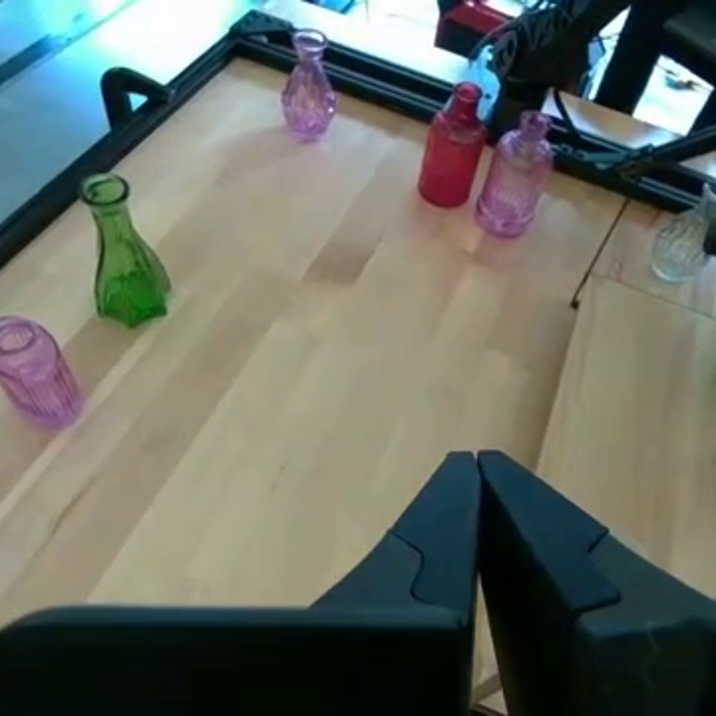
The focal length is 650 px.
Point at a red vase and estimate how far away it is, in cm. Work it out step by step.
Pixel: (456, 136)
Endpoints: (439, 206), (470, 84)
Size in pixels = sqrt((470 - 439)^2 + (206 - 84)^2) = 126 px
Actual size: about 12.8 cm
Distance from the camera = focal length * actual size / size in pixels = 650 * 12.8 / 126 = 66.0 cm
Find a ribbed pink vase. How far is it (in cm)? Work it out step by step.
Pixel: (18, 349)
Endpoints: (4, 389), (61, 352)
Size in pixels = sqrt((61 - 4)^2 + (389 - 352)^2) = 68 px
Actual size: about 4.6 cm
Distance from the camera = focal length * actual size / size in pixels = 650 * 4.6 / 68 = 44.0 cm
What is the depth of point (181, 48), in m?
2.260
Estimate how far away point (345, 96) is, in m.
0.809
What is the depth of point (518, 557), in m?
0.076
